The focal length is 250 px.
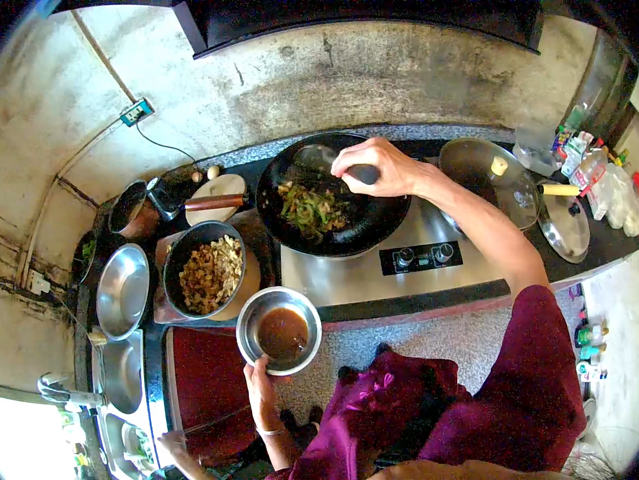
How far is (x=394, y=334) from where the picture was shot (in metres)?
1.264

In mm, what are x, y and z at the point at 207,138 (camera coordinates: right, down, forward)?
(-380, -353, 727)

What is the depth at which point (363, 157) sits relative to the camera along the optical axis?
0.282m

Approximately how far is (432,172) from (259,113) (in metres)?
0.592

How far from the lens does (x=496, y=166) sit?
1.456ft

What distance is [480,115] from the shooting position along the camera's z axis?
0.644m

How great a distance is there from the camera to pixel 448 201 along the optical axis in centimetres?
27.6

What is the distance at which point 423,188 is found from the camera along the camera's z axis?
0.286 metres

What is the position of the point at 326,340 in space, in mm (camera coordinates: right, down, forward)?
(39, 556, 1279)

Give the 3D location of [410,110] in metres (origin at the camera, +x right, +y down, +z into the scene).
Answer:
(0.298, -0.428, 0.683)

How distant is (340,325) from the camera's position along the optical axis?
51.56 inches

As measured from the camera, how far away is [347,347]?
4.108 feet

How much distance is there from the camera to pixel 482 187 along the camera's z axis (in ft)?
1.672
